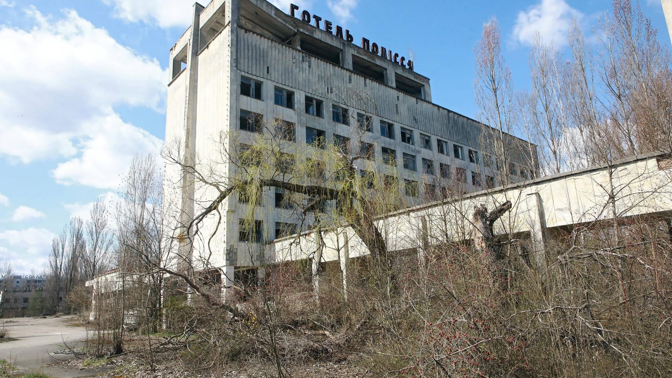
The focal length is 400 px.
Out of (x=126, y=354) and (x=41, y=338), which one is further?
(x=41, y=338)

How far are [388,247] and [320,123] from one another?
1781cm

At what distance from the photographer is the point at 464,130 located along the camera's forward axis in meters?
39.3

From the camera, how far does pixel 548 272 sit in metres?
7.12

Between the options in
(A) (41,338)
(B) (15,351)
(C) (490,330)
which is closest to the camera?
(C) (490,330)

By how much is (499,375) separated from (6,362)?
13412 millimetres

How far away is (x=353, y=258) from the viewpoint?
14.9 meters

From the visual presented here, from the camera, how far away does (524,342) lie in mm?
6094

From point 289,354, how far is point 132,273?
12.6 feet

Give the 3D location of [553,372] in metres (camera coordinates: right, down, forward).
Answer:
(3.26, 2.75, 5.95)

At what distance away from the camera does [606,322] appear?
654 cm

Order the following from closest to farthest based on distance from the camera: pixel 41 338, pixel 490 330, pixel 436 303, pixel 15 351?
pixel 490 330, pixel 436 303, pixel 15 351, pixel 41 338

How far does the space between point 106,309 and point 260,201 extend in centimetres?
578

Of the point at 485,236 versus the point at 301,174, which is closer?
the point at 485,236

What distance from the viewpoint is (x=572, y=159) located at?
2198cm

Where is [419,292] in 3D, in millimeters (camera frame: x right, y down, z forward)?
(1804, 2236, 8602)

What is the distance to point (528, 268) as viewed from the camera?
7109 millimetres

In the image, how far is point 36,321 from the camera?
3888 centimetres

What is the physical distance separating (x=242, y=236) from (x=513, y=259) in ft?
55.2

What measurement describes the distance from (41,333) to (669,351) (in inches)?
1147

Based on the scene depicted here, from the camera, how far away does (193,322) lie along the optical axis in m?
10.8

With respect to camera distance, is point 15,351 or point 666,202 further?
point 15,351

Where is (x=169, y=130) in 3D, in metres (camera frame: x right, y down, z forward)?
(-13.21, -4.65, 31.59)
